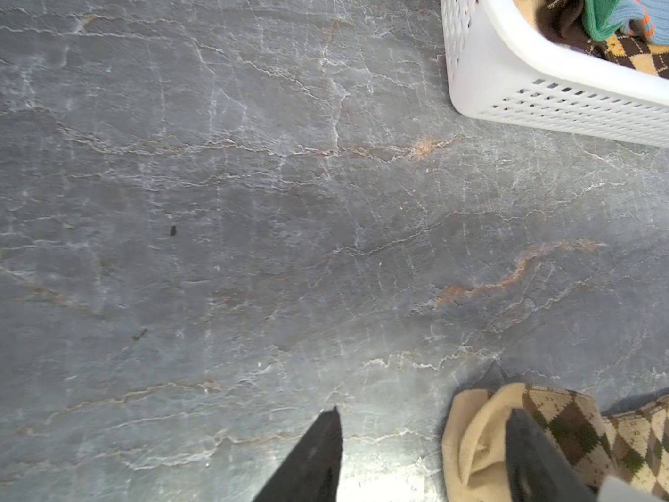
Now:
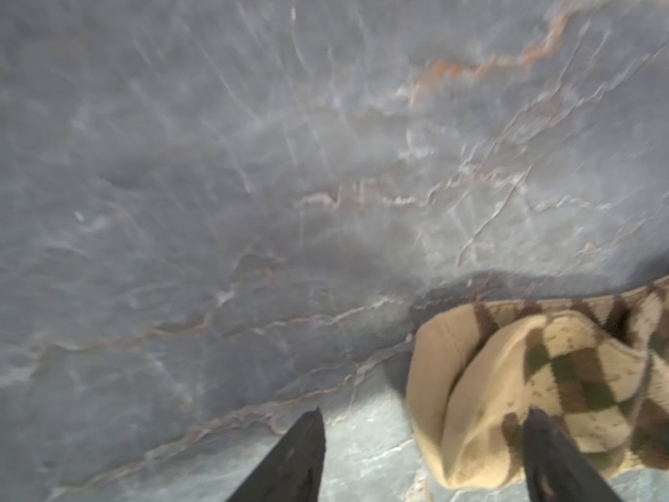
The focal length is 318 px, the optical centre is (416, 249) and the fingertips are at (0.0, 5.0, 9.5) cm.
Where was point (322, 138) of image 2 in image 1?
[384, 327]
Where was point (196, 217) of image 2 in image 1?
[313, 368]
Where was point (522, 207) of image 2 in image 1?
[498, 374]
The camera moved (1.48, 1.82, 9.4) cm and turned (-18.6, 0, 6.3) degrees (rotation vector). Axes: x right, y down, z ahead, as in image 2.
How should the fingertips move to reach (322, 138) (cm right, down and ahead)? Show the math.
In image 1: (384, 327)
Lens distortion: small, but non-square pixels can throw off triangulation
Depth by eye ≈ 11.2 cm
Right of the camera ≈ -3.3 cm
Down from the camera ≈ -3.7 cm
From the fingertips = (right, down, depth) − fingertips = (-3.3, -3.7, 11.2) − (0.0, 5.0, 9.5) = (-3.3, -8.7, 1.7) cm
Between the fingers? no
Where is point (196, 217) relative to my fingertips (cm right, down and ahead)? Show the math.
In image 1: (313, 368)
Lens distortion: small
With the camera's turn undone = (313, 368) rotated by (18.6, 0, -6.3) degrees = (327, 269)
Parallax in x = 327 − 196 = 131 px
Pixels from centre = 327 − 416 = -89 px
Depth = (focal length × move right − pixels from centre × move ahead) ÷ parallax = (318 × 1.48 − (-89) × 9.4) ÷ 131 = (470.64 − (-836.6)) ÷ 131 = 1307.24 ÷ 131 = 10.0 cm
Right of the camera = (x − centre x) × depth ÷ focal length = (196 − 416) × 10.0 ÷ 318 = -6.9 cm
Down from the camera = (y − centre y) × depth ÷ focal length = (217 − 249) × 10.0 ÷ 318 = -1.0 cm
From the fingertips = (right, down, depth) − fingertips = (-6.9, -1.0, 10.0) − (0.0, 5.0, 9.5) = (-6.9, -6.0, 0.5) cm
Between the fingers? no
